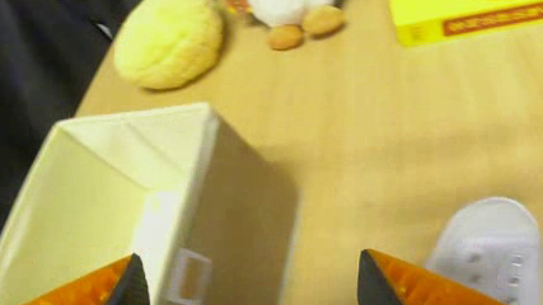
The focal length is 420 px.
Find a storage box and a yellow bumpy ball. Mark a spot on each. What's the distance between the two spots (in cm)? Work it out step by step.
Storage box: pixel (150, 184), depth ≈ 45.6 cm
Yellow bumpy ball: pixel (167, 41), depth ≈ 53.0 cm
Offset in the image plane ≈ 19.7 cm
Depth offset = 53.0 - 45.6 = 7.4 cm
Distance = √(offset in the image plane² + depth offset²) = √(19.7² + 7.4²) = 21.0 cm
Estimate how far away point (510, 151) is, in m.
0.310
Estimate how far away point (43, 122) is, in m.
1.044
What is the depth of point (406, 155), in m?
0.363
